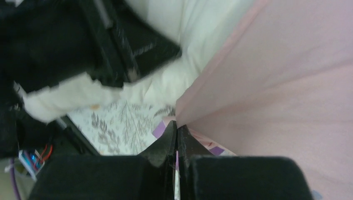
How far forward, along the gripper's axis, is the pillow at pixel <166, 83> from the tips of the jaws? 0.079 meters more.
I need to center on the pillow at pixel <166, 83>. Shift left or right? The pillow at pixel <166, 83>? left.
